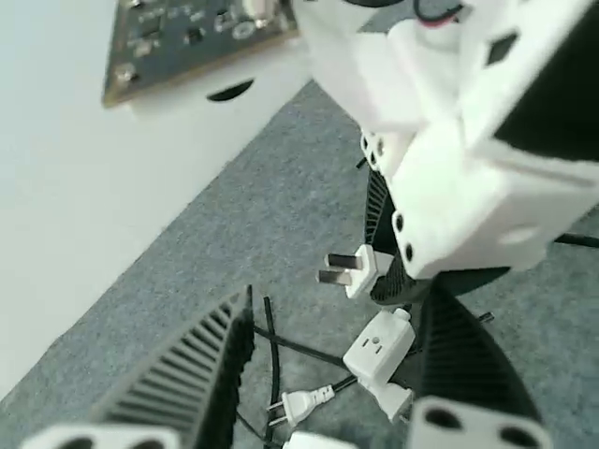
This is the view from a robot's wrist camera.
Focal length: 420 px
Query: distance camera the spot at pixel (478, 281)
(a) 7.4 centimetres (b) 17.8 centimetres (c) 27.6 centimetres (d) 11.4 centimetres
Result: (d)
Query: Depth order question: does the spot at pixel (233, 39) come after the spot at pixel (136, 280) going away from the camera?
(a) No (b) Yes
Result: (a)
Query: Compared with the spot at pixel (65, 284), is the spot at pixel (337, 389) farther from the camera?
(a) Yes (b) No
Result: (b)
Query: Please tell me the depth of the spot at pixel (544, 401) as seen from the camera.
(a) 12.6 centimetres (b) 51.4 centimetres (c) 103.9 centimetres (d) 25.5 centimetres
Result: (d)
